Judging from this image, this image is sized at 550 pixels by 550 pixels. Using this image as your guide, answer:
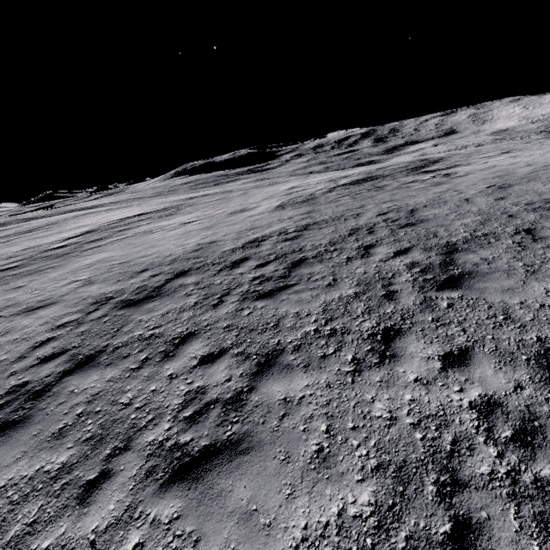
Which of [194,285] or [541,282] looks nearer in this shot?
[541,282]

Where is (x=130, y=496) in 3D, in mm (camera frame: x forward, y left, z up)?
(3299, 1737, -2655)

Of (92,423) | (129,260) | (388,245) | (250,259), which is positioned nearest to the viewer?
(92,423)

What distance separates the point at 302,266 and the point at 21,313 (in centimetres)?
944

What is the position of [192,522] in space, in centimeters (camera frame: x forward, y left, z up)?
(294, 88, -264)

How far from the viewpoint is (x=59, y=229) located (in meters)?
29.6

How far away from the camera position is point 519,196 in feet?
33.1

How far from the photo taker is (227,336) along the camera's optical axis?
5758 mm

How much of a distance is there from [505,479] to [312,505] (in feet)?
6.42

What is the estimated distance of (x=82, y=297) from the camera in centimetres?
935

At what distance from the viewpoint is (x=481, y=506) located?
2.60 m

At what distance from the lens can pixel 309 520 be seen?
9.04ft

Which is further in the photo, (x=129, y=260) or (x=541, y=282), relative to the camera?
(x=129, y=260)

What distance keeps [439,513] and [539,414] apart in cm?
177

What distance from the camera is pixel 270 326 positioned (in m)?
5.77

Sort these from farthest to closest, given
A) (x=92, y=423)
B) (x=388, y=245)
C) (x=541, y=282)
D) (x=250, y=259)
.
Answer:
(x=250, y=259) → (x=388, y=245) → (x=541, y=282) → (x=92, y=423)

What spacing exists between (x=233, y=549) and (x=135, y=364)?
381 cm

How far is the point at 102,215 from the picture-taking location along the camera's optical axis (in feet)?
116

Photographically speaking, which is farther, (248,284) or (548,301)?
(248,284)

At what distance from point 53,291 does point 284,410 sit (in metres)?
10.9

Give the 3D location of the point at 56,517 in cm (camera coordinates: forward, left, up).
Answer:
(325, 258, -287)

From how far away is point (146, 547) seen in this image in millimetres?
2816

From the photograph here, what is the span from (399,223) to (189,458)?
9.32 m
